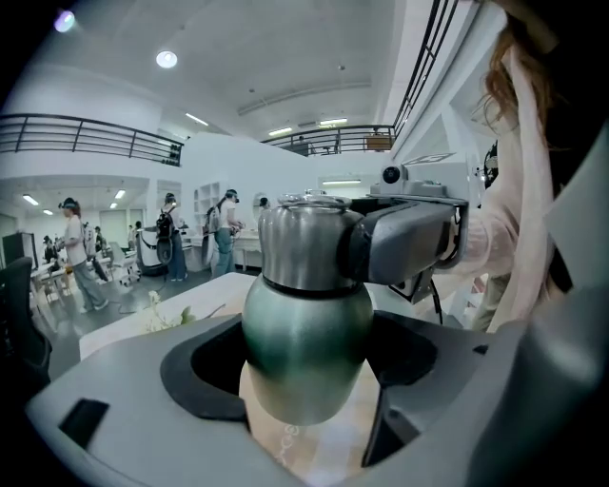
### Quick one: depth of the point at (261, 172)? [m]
Approximately 2.509 metres.

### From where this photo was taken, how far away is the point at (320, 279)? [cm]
The camera is 13.8 centimetres from the point at (320, 279).

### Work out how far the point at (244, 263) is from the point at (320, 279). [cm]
~303.9 centimetres

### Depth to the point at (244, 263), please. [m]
It's about 2.856 metres away.

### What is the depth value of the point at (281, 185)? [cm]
The point at (281, 185) sits about 246.1 centimetres away.

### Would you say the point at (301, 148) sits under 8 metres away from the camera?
yes

